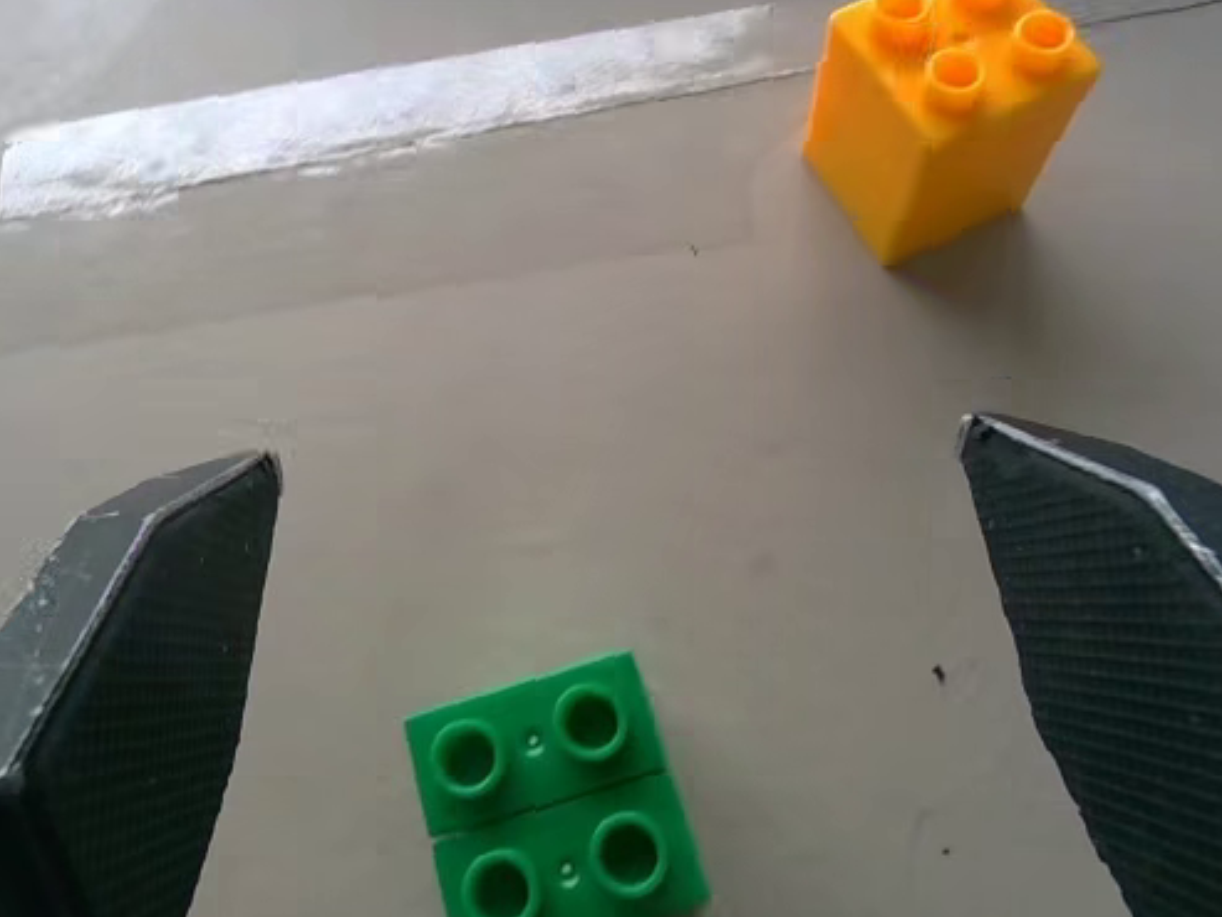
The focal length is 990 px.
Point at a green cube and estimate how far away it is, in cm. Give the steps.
Position in the image: (553, 791)
Opposite edges: (432, 850), (673, 776)
Apparent span = sqrt((673 - 432)^2 + (850 - 776)^2) = 252 px
Physical span ≈ 3.2 cm
Distance from the camera = focal length * physical span / apparent span = 990 * 3.2 / 252 = 12.6 cm
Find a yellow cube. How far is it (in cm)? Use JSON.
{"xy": [950, 97], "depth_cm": 15.1}
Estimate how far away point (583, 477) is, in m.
0.167
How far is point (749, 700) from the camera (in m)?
0.147
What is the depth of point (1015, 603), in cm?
9.2
